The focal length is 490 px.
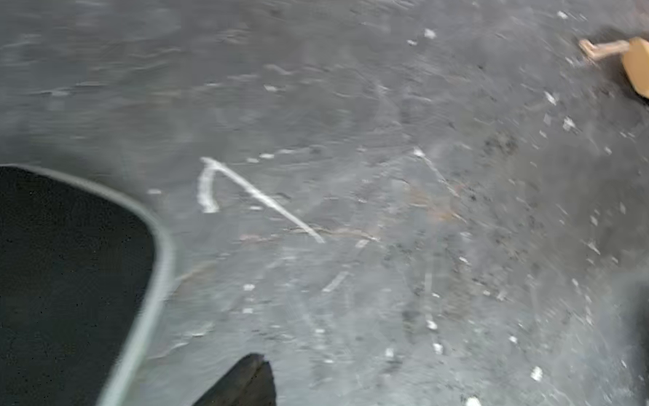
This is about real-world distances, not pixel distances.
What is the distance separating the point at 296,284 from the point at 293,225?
0.091ft

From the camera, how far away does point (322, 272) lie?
0.277 metres

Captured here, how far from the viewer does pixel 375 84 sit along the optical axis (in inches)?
11.74

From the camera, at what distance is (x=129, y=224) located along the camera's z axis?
0.227 metres

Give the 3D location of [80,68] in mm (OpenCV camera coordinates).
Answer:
(-105, -59, 255)

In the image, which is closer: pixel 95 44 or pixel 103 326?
pixel 103 326

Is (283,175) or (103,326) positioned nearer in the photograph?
(103,326)

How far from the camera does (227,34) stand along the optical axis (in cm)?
27.5

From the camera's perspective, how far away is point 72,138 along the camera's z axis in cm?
25.1

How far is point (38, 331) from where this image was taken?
0.215 m

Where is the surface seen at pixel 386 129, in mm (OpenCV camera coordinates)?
(38, -41, 297)

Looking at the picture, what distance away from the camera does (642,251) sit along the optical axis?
0.355m

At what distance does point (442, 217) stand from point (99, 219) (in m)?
0.173

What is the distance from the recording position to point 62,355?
21.7 centimetres

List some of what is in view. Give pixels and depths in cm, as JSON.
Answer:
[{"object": "wooden handle", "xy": [647, 68], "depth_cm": 33.7}]

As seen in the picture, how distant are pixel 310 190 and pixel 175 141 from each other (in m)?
0.068

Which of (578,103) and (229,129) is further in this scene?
(578,103)

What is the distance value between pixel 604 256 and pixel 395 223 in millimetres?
178
